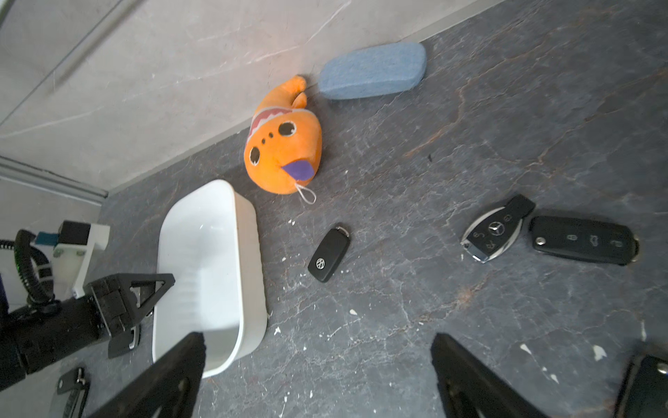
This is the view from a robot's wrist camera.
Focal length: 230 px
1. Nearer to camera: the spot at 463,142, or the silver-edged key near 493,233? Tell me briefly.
The silver-edged key near 493,233 sits closer.
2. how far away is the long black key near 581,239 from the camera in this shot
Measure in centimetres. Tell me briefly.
20.1 cm or so.
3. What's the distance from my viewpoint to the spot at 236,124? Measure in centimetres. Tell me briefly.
Maybe 47.7 cm.
